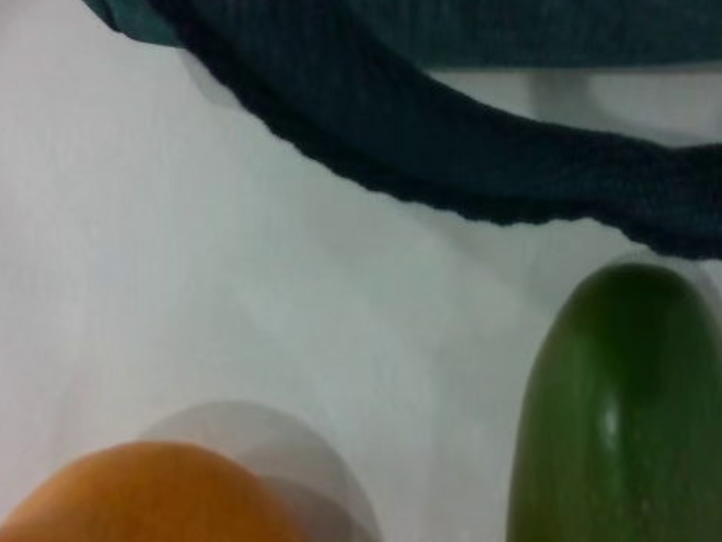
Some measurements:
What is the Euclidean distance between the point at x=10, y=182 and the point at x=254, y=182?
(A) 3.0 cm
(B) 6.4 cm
(B)
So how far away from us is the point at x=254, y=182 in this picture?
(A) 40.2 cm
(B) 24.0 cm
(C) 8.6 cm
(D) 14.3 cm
(B)
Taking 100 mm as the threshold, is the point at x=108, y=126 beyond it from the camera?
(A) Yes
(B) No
(A)
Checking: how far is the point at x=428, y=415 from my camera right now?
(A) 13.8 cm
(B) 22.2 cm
(B)
